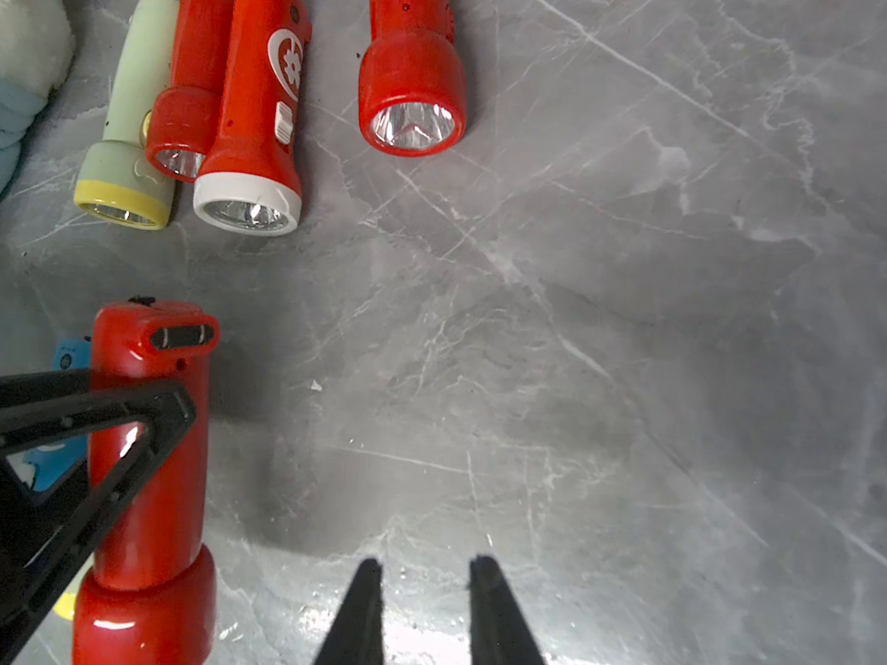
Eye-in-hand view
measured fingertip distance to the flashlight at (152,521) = 11 centimeters.
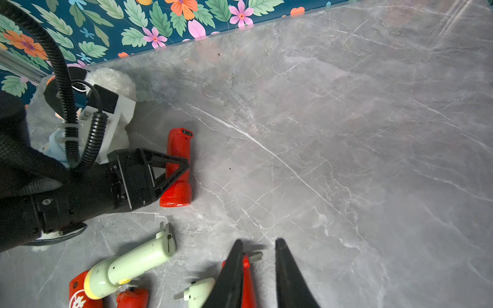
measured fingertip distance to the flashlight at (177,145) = 24 centimeters.
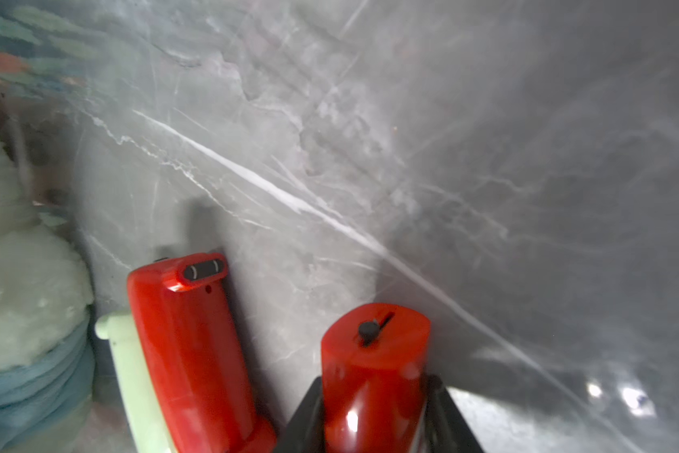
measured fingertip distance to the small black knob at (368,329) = 3 centimeters.
